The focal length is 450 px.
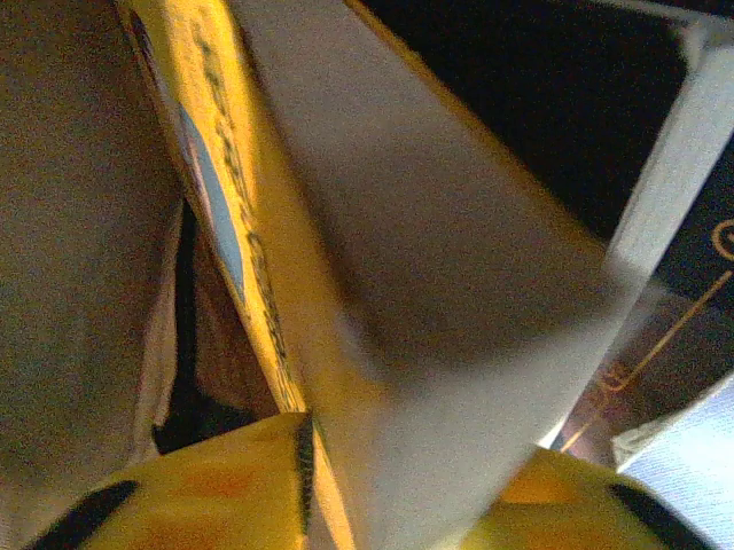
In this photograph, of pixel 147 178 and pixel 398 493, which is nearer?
pixel 398 493

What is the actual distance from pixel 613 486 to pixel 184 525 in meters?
0.060

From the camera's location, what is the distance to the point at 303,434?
3.36 inches

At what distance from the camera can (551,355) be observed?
54 millimetres

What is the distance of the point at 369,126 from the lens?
0.068m

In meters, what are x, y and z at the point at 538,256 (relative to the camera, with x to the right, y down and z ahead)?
(0.022, -0.002, 0.057)

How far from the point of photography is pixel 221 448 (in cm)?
7.5

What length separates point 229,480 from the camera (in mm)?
72

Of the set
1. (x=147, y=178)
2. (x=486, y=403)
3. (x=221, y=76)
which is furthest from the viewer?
(x=147, y=178)

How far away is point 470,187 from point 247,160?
0.053 metres

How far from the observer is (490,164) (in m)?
0.064

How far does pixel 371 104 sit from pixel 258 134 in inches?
0.91

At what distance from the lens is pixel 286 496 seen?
7.1 cm

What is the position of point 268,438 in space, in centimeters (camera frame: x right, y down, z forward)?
(-1.7, 2.8, 7.8)

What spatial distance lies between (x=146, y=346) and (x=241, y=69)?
0.833 feet

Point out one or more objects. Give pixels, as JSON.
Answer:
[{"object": "yellow book", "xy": [270, 315]}]

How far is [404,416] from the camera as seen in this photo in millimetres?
54

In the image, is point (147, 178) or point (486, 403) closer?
point (486, 403)
